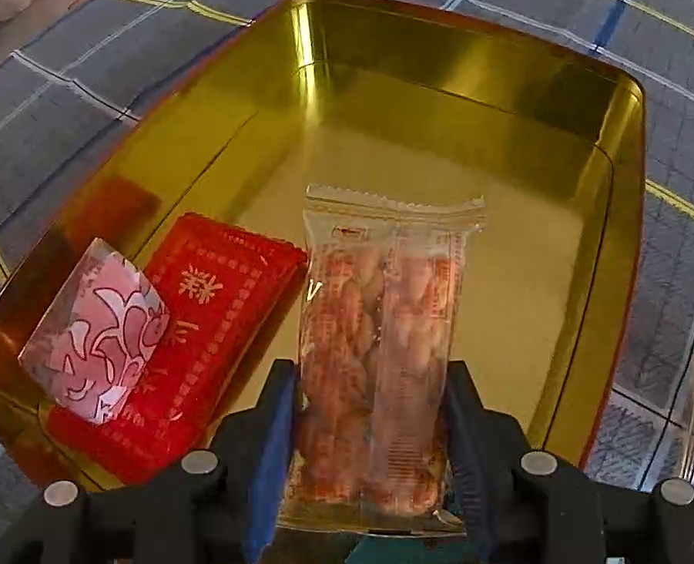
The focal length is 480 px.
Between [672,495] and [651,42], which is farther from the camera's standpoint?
[651,42]

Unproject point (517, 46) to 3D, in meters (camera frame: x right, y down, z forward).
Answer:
(0.075, -0.103, 0.181)

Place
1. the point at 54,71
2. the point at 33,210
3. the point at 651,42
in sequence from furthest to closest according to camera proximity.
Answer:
1. the point at 54,71
2. the point at 651,42
3. the point at 33,210

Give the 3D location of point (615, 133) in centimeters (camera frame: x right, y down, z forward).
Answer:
(12.2, -6.6, 18.4)

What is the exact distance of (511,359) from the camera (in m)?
0.16

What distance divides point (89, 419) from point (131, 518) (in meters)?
0.08

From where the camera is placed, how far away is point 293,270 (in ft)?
0.56

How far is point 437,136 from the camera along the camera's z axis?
8.39 inches

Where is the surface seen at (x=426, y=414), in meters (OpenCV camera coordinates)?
(0.018, 0.031, 0.107)

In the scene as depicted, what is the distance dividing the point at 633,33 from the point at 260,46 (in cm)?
26.7

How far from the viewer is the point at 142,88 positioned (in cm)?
25.4

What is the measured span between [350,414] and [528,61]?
0.557ft

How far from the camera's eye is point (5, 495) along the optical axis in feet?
0.46

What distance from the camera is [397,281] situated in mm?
119

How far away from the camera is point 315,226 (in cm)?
12.7

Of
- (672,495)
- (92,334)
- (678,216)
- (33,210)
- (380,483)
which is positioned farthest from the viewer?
(33,210)

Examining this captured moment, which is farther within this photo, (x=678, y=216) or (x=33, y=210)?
(x=33, y=210)

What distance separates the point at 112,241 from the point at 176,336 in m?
0.05

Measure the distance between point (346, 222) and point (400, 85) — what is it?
0.14 m

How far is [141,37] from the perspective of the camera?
0.29 metres

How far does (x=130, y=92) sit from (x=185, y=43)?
5.5 cm

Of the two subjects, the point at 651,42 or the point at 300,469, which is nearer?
the point at 300,469

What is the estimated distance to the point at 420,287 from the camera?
11.8cm
